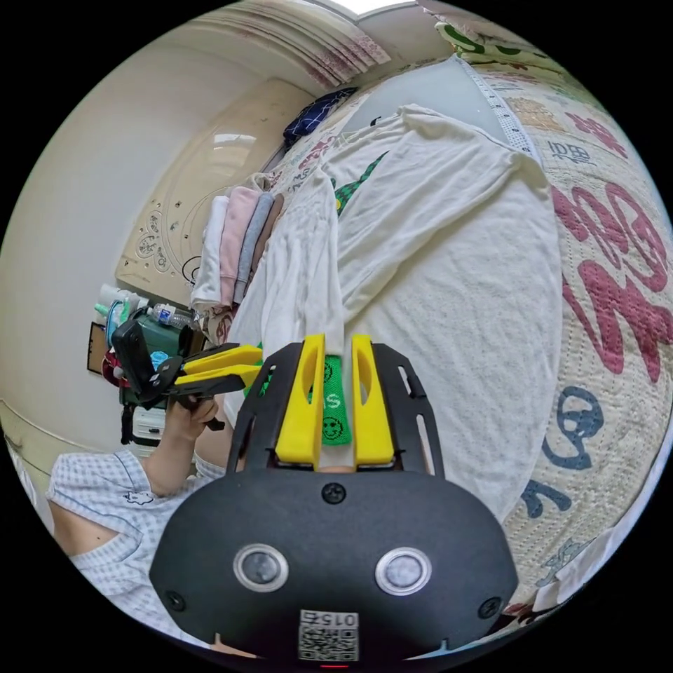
additional distance the spot at pixel [272, 220] beyond the spot at pixel [369, 207] - 48.1cm
the spot at pixel [371, 236] depth (from camera) - 31.2cm
the spot at pixel [271, 430] distance from viewpoint - 6.6cm
camera-to-spot at pixel [422, 280] distance - 25.9cm
farther item, the spot at pixel [285, 336] vs the spot at pixel [331, 388] - The spot at pixel [285, 336]
